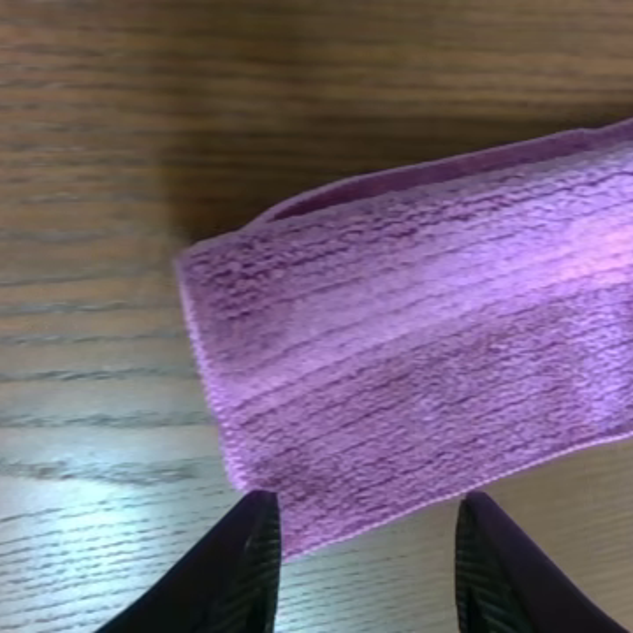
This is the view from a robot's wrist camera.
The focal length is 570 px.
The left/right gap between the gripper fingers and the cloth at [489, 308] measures 1.7 in right.
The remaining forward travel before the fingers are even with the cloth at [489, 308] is 4.1 in.
